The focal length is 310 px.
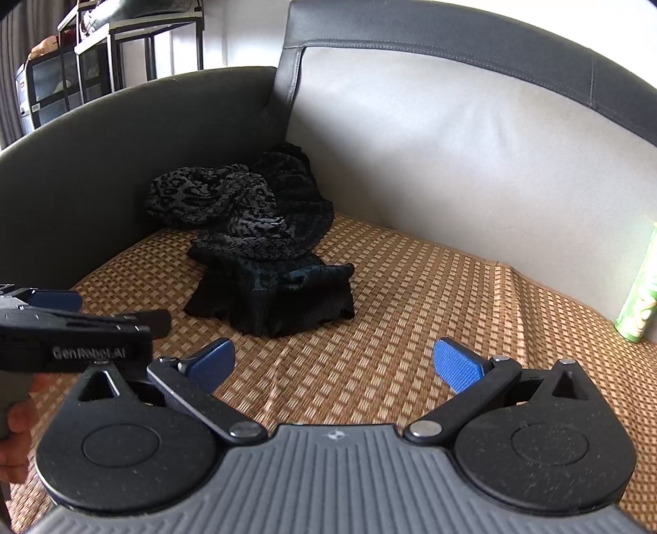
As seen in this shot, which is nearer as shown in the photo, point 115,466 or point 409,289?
point 115,466

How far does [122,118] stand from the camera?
353mm

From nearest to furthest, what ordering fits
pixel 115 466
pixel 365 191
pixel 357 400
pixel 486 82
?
pixel 115 466 < pixel 357 400 < pixel 486 82 < pixel 365 191

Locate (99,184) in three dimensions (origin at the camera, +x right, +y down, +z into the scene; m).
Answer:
(-0.368, -0.147, 0.359)

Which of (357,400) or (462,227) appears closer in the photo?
(357,400)

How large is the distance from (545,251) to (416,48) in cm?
45.0

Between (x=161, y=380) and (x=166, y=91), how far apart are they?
54.5 cm

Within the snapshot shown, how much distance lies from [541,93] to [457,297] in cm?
38.9

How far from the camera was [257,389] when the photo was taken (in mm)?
285

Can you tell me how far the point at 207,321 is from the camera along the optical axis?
1.146 feet

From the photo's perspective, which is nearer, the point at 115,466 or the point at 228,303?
the point at 115,466

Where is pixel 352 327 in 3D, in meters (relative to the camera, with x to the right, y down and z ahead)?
(0.021, 0.059, 0.367)

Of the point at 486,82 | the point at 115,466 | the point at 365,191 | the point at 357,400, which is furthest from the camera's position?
the point at 365,191

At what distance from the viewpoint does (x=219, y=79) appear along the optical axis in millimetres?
490

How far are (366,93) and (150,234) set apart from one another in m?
0.496

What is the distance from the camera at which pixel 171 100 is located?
1.377 feet

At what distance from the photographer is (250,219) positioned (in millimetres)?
439

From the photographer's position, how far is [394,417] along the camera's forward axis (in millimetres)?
271

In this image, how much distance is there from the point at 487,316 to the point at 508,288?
95mm

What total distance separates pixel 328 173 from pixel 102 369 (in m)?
0.641

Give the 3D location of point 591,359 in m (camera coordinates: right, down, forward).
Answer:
(0.382, 0.121, 0.326)

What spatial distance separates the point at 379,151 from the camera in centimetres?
56.4

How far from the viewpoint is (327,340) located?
346mm
